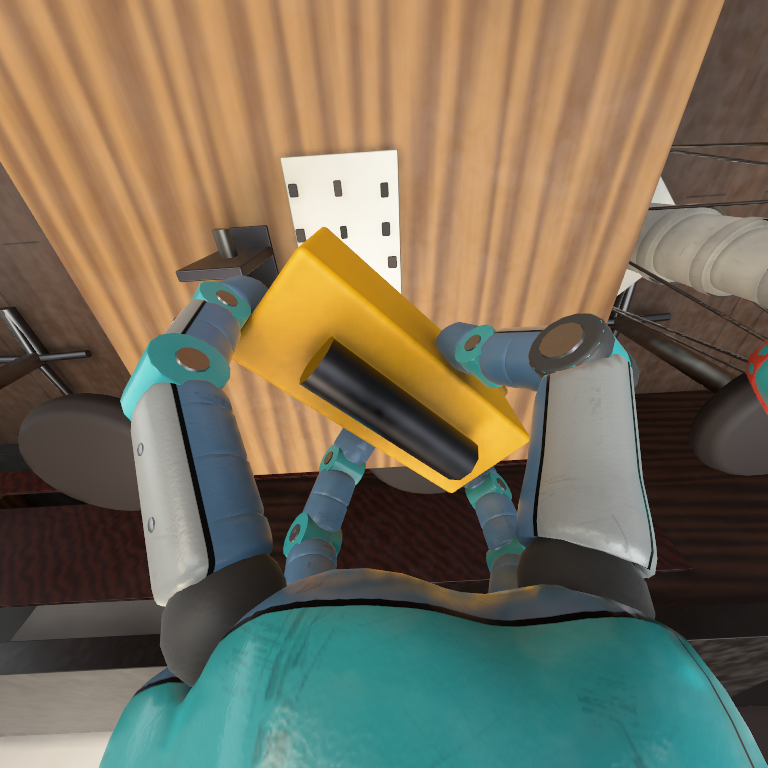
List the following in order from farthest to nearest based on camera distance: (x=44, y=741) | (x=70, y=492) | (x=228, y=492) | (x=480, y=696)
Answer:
(x=44, y=741)
(x=70, y=492)
(x=228, y=492)
(x=480, y=696)

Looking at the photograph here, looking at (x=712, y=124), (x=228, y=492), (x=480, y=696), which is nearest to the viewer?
(x=480, y=696)

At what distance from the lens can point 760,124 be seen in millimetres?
1010

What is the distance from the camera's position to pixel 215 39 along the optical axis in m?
0.315

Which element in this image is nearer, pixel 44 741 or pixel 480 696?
pixel 480 696

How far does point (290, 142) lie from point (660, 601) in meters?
1.337

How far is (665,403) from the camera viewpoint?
153.8cm

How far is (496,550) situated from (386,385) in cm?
7.5

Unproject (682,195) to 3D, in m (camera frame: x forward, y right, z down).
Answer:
(1.117, 1.076, -0.679)

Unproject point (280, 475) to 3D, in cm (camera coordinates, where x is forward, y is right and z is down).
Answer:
(129.1, -43.1, 38.1)

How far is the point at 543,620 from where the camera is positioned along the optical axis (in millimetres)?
33

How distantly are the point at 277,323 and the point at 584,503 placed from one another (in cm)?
7.8

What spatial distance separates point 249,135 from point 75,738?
2033 mm

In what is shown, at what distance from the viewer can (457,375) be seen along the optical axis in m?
0.098

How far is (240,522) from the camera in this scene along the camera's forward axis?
0.046 meters

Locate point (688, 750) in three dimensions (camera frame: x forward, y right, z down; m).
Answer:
(0.025, 0.024, 0.029)

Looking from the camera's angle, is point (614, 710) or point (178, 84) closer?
point (614, 710)

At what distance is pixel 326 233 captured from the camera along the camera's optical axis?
0.105m

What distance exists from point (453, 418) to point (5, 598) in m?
1.595

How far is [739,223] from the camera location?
58.1 cm

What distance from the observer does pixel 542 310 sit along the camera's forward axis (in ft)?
1.590

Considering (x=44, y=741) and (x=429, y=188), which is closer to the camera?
(x=429, y=188)

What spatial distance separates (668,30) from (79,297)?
181.0 centimetres
